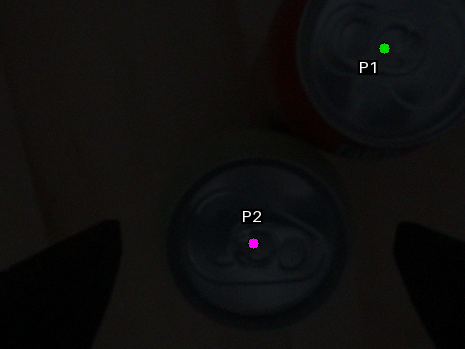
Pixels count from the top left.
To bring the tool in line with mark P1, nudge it right.
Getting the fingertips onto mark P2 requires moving 0.002 m to the left, 0.003 m down and 0.004 m forward.
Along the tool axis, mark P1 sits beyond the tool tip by 0.015 m.
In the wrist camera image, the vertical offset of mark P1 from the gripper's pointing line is 0.051 m up.
